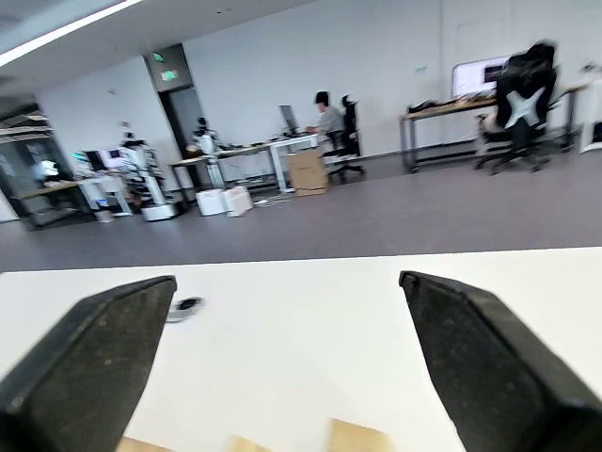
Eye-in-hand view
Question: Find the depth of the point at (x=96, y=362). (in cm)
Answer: That's 6.0 centimeters.

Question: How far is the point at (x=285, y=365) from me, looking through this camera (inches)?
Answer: Somewhere near 9.9 inches.

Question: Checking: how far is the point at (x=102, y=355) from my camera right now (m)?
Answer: The camera is 0.062 meters from the point at (x=102, y=355).

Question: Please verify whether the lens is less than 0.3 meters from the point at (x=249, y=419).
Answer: Yes.

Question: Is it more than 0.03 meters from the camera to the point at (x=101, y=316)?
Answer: Yes.

